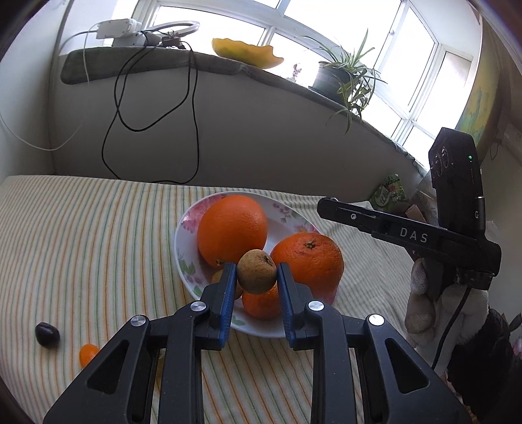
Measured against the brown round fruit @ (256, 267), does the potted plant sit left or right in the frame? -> Right
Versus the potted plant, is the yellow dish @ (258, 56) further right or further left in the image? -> Left
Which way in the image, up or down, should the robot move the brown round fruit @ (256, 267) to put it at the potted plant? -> Up
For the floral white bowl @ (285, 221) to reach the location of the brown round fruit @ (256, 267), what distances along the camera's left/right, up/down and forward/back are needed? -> 3.7 centimeters left, 2.2 centimeters down, 14.9 centimeters back
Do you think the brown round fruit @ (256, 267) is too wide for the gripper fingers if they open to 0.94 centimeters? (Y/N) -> Y
